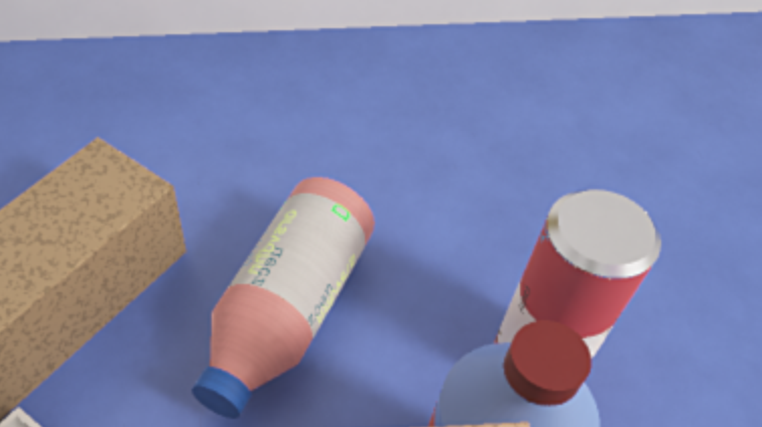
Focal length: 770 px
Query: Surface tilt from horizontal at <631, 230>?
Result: ~0 deg
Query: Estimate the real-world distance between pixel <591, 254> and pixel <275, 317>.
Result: ~7 inches
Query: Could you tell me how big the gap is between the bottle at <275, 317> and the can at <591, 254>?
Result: ~4 inches
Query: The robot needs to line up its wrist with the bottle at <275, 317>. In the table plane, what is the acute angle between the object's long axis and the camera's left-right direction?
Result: ~67 deg
